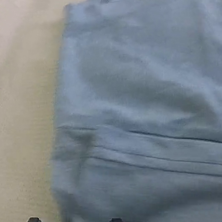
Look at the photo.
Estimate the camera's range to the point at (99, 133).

7.1 inches

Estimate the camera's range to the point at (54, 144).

7.3 inches

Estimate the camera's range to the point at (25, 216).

6.5 inches

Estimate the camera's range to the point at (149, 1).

9.5 inches

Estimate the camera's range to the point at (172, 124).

7.0 inches

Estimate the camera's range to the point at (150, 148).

6.7 inches

